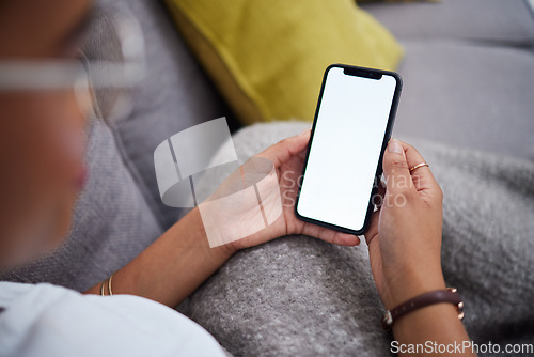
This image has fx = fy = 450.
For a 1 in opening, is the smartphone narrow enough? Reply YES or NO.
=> NO
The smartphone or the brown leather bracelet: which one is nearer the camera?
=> brown leather bracelet
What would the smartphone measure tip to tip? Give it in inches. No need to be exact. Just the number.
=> 6
